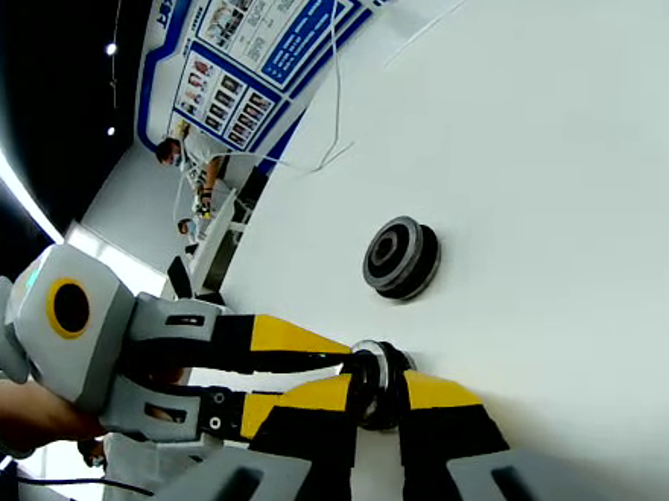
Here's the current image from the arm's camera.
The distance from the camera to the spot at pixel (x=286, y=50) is 228.2 centimeters.
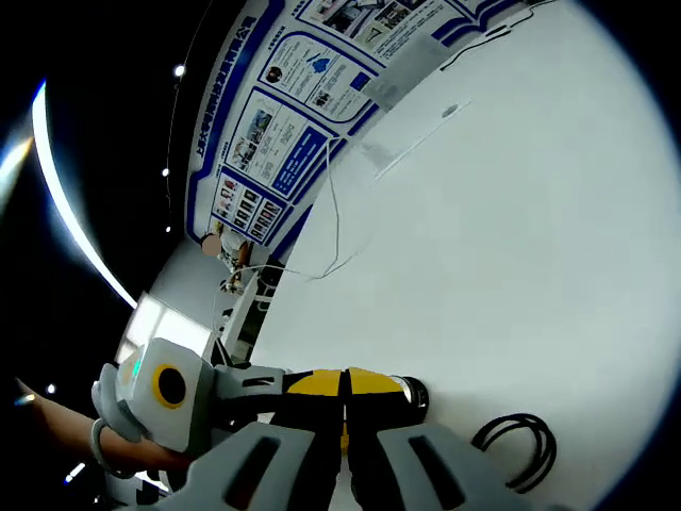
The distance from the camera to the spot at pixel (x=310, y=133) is 202.9 centimeters.
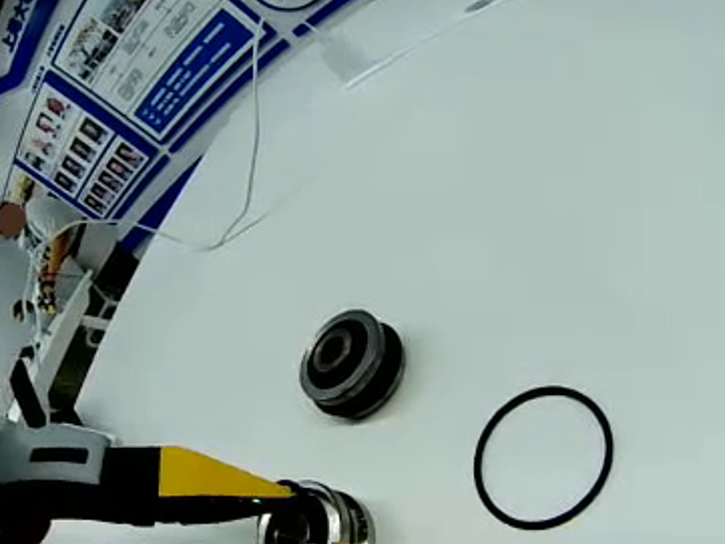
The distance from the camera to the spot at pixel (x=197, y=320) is 35.3 centimeters.
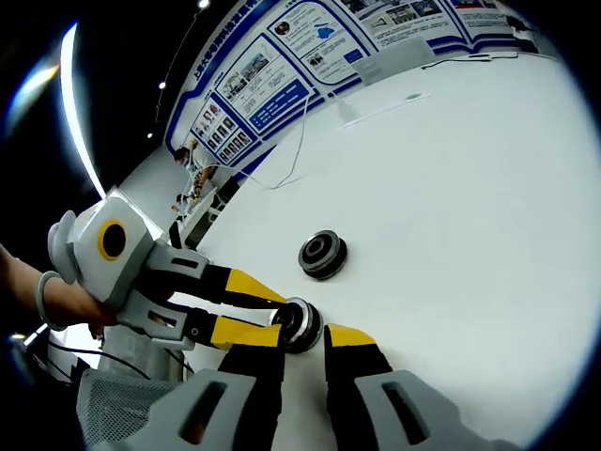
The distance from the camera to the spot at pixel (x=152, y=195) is 348.7 centimeters.
